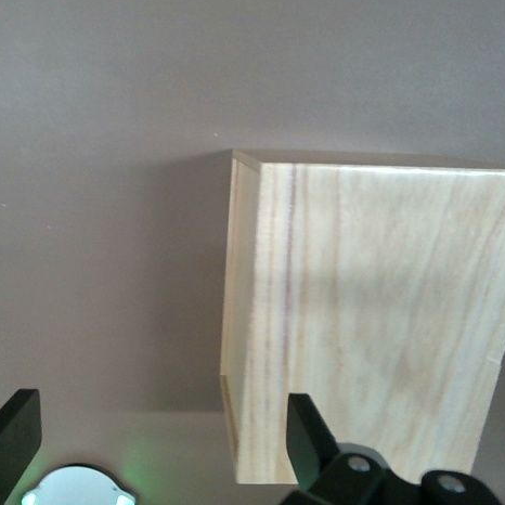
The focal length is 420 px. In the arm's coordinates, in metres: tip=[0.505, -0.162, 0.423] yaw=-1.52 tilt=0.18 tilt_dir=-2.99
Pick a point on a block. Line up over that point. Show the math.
Block: at (376, 269)
Going straight down, the gripper lands at: (177, 221)
Offset right in the picture ≈ 0.185 m
Offset up in the picture ≈ -0.011 m
Picture right, in the arm's axes = (cos(yaw), sin(yaw)) = (cos(-1.52), sin(-1.52)) = (0.051, -0.999)
Picture up, in the arm's axes = (-sin(yaw), cos(yaw)) = (0.999, 0.051)
Move = offset right · picture right + offset up · picture up = 0.185 · (0.051, -0.999) + (-0.011) · (0.999, 0.051) = (-0.002, -0.185) m
New position = tip + move = (0.505, -0.162) + (-0.002, -0.185) = (0.503, -0.347) m
Distance to move = √((-0.002)² + (-0.185)²) = 0.185 m
Lined up before moving (within 0.02 m)? 0.185 ≥ 0.02, so no
